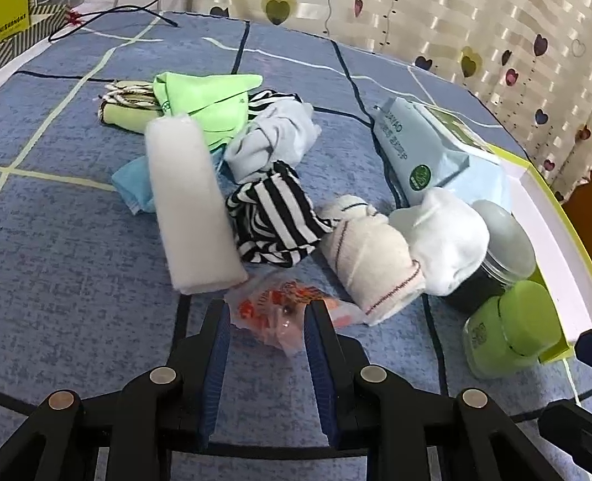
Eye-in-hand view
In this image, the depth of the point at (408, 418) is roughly 67 millimetres.
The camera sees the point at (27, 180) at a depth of 192 millimetres.
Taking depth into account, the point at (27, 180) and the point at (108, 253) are 101 millimetres apart.
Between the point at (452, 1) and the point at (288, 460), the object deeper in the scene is the point at (452, 1).
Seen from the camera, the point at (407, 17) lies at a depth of 596 millimetres.
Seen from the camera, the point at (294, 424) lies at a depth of 157 millimetres.
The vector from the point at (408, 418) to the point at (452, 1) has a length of 785 millimetres.
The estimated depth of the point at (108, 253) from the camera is 184 millimetres.
